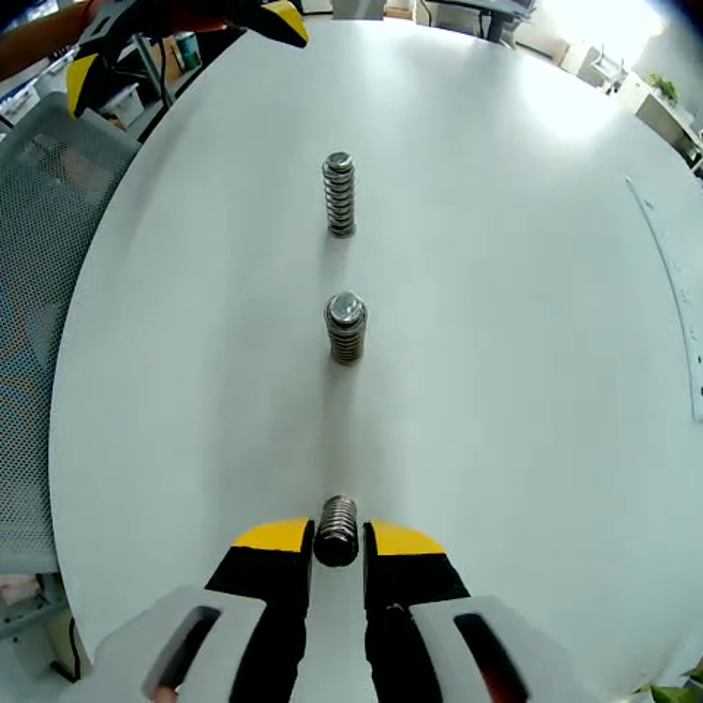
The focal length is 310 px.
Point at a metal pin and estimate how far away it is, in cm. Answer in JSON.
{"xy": [347, 314], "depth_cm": 10.5}
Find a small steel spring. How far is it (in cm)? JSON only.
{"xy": [337, 167], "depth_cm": 12.2}
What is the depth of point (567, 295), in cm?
16.2
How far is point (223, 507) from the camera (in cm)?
15.0
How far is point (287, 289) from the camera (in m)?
0.171
